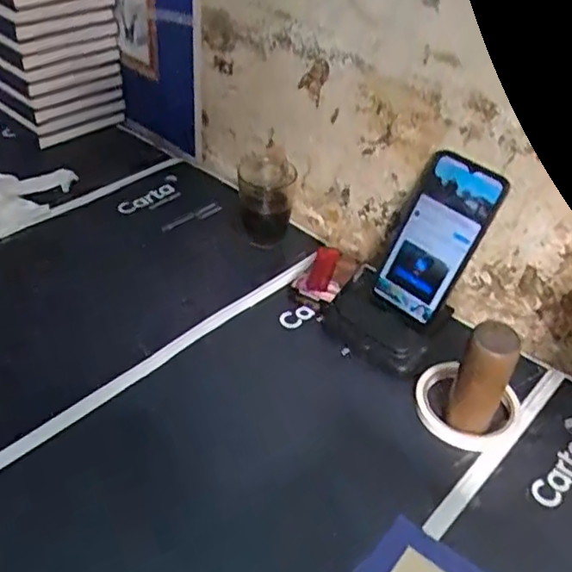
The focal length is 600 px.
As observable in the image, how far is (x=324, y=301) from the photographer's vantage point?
2.150 feet

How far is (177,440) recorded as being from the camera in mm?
542

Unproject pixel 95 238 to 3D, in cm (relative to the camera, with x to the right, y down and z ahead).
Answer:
(-24.8, -6.2, 78.1)

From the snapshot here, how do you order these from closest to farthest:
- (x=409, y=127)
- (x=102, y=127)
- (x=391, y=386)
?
(x=391, y=386), (x=409, y=127), (x=102, y=127)

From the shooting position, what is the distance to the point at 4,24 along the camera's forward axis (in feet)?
2.76

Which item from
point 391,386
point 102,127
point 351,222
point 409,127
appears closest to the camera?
point 391,386

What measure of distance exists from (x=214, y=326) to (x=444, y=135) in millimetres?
308

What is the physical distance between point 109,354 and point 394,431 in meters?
0.46

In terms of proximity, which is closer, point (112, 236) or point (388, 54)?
point (388, 54)

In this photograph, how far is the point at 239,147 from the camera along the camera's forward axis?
0.93 metres

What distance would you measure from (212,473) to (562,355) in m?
0.37

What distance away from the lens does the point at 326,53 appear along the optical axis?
0.69 meters

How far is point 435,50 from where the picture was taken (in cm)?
58.8

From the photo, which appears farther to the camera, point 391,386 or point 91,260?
point 91,260

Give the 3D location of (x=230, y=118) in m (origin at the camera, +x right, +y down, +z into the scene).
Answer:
(-0.082, -0.246, 0.881)

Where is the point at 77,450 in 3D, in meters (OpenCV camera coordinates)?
(-0.178, 0.140, 0.512)

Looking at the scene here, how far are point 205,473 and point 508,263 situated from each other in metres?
0.37

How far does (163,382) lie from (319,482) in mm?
172

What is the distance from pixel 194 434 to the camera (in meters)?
0.55

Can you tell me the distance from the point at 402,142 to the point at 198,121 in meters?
0.41

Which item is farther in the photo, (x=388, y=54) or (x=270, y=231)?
(x=270, y=231)

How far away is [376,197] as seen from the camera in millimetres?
715

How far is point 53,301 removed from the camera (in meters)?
0.78
